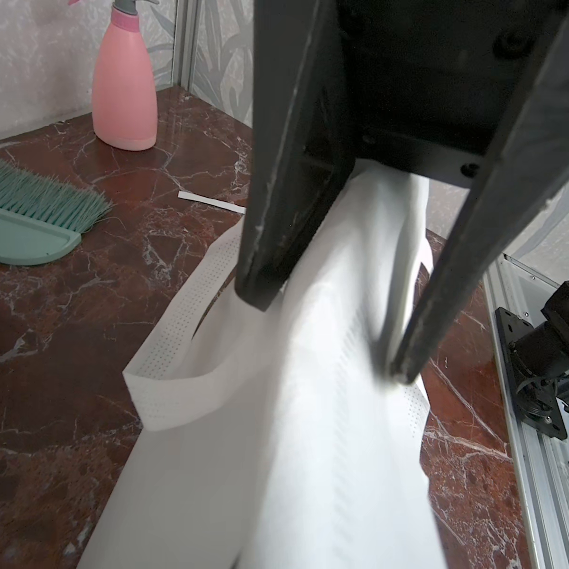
L/R offset to the green hand brush at (15,218): left 28.2 cm
gripper tip distance to the white strip at (221,204): 41.8 cm
viewer distance to the green hand brush at (15,218): 31.5 cm
